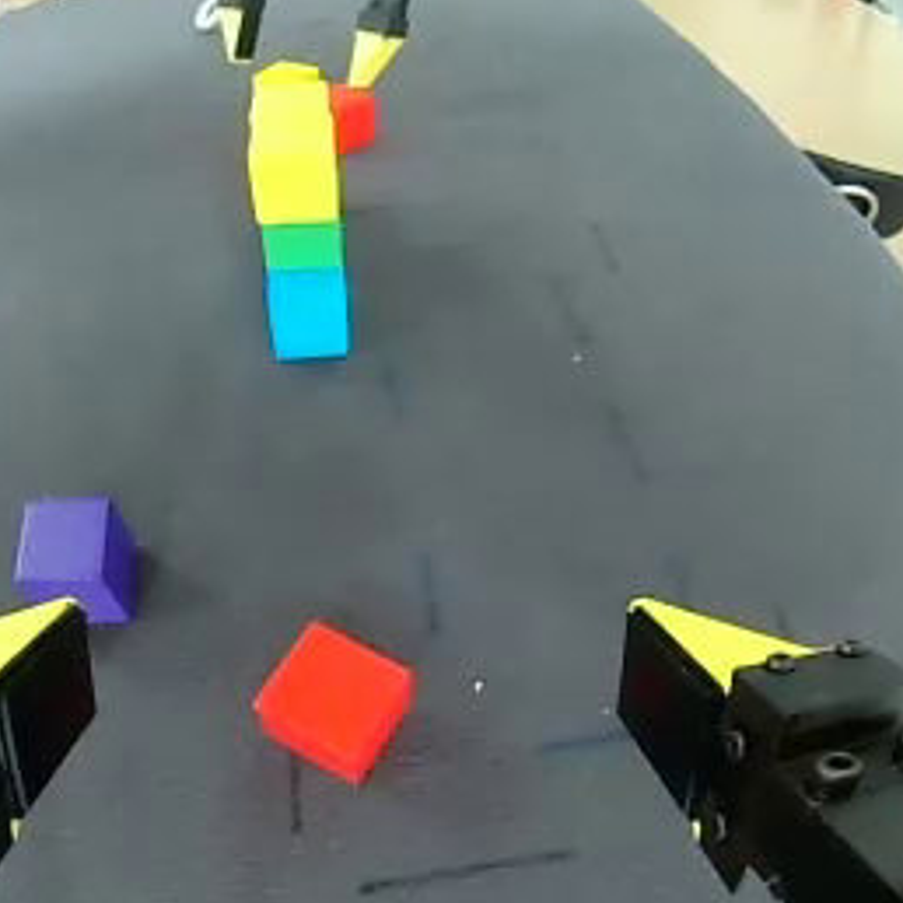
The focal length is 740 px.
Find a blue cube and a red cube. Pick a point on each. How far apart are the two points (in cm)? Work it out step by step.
Blue cube: pixel (309, 327), depth ≈ 29.2 cm
Red cube: pixel (334, 701), depth ≈ 17.2 cm
Difference across the image ≈ 9.9 cm
Depth difference = 29.2 − 17.2 = 12.0 cm
Total distance = √(difference across the image² + depth difference²) = √(9.9² + 12.0²) = 15.6 cm
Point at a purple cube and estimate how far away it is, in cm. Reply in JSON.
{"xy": [75, 551], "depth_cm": 20.2}
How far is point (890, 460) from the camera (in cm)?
25.1
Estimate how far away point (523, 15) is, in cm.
59.6
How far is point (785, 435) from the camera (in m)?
0.264
